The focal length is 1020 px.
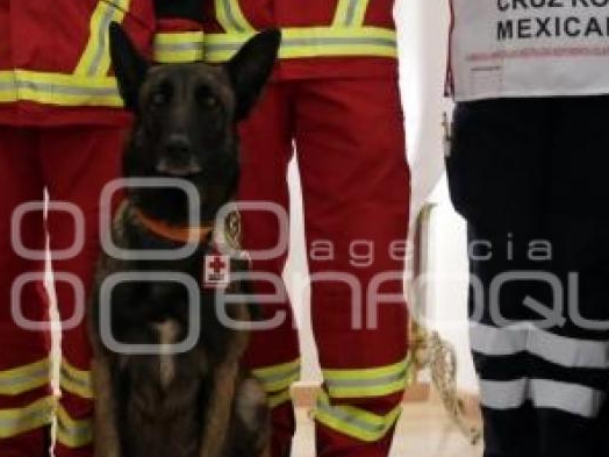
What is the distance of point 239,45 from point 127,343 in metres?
0.69

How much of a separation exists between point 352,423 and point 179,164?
28.0 inches

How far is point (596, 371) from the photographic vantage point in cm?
219

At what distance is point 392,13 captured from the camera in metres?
2.23

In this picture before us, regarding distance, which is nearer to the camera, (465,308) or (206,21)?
(206,21)

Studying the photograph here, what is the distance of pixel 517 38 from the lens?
2106mm

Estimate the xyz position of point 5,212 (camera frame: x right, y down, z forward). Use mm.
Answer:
(-623, -33, 2158)

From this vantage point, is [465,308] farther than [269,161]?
Yes

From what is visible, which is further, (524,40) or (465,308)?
(465,308)

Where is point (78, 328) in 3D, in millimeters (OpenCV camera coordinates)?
(-469, 208, 2138)

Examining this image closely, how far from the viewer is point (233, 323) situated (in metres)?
1.95

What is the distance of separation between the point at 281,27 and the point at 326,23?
94 mm

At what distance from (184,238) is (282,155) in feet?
1.44

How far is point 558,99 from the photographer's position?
2179mm

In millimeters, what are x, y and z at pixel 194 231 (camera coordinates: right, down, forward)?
(-207, 7, 1944)

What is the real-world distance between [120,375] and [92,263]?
28 cm

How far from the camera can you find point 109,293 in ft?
6.25

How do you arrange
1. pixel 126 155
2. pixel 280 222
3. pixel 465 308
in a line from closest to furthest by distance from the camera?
pixel 126 155
pixel 280 222
pixel 465 308

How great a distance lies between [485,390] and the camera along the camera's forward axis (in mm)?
2325

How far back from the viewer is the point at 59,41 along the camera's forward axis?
204cm

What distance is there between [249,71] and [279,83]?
21 cm

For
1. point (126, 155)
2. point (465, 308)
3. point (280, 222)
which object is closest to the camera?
point (126, 155)

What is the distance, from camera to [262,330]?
2357 mm
